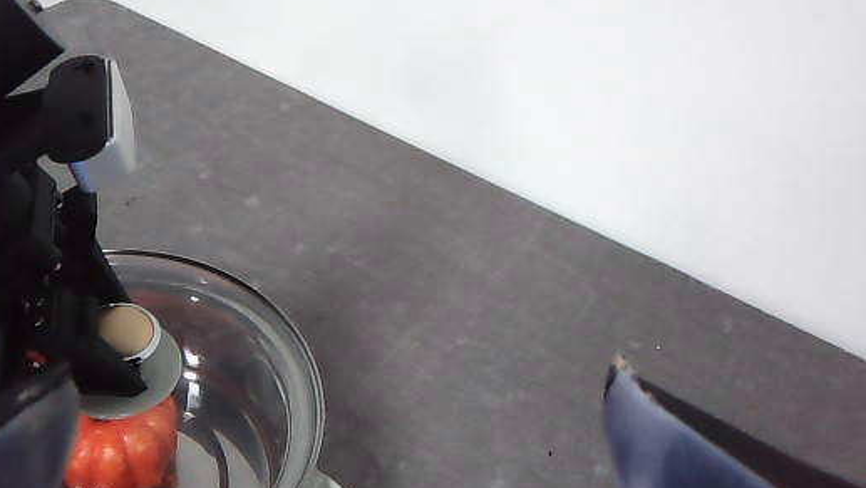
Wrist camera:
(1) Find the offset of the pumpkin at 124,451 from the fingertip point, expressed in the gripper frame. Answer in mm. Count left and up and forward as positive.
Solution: (129, -209, 260)
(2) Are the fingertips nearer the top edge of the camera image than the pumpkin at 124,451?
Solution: yes
